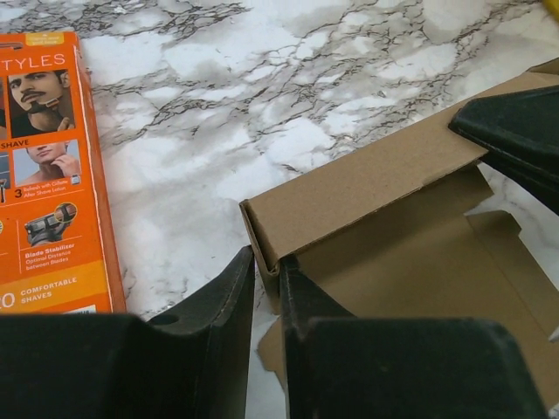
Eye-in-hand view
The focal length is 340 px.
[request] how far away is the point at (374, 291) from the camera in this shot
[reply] About 7.4 inches
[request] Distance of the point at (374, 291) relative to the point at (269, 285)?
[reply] About 2.3 inches
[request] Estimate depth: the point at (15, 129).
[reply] About 6.8 inches
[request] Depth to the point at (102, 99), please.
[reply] About 8.4 inches
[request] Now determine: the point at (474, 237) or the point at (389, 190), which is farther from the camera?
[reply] The point at (474, 237)
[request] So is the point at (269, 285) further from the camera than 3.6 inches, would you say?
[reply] Yes
